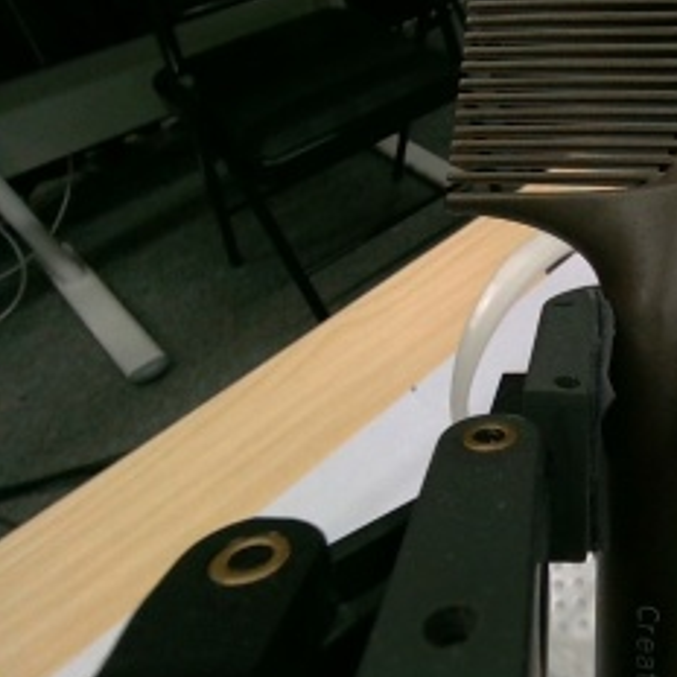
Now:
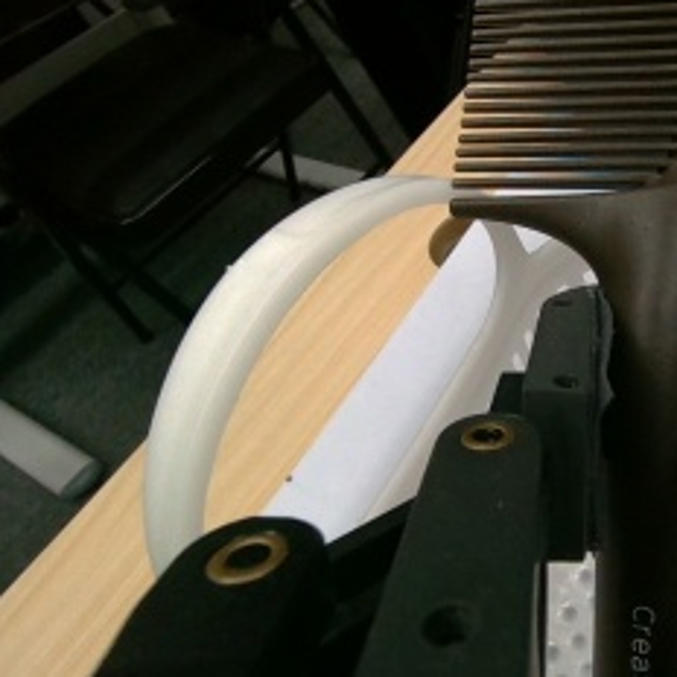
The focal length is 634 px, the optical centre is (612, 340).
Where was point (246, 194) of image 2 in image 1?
[355, 162]
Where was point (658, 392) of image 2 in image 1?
moved
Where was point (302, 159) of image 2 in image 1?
[414, 145]
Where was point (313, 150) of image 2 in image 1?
[424, 139]
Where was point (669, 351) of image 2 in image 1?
moved
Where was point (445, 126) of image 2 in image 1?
hidden
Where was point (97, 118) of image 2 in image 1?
[268, 71]
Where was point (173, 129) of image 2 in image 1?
[327, 97]
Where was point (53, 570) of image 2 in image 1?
[228, 408]
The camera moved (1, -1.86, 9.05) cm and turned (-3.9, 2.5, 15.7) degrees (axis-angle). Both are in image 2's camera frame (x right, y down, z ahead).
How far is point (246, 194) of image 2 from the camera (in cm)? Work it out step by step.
Same point in image 1: (355, 162)
Lens distortion: small
Corrected for the turn = (355, 162) rotated by (3.9, -2.5, -15.7) degrees = (271, 195)
Parallax in x = 271 − 246 = 25 px
Pixels from centre = 271 − 612 = -341 px
Depth = (focal length × move right − pixels from centre × move ahead) ÷ parallax = (634 × 1 − (-341) × 9.05) ÷ 25 = (634 − (-3086.05)) ÷ 25 = 3720.05 ÷ 25 = 148.8 cm
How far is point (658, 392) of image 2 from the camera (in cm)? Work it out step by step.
Same point in image 1: it moved, so can't triangulate
Depth ≈ 9.8 cm
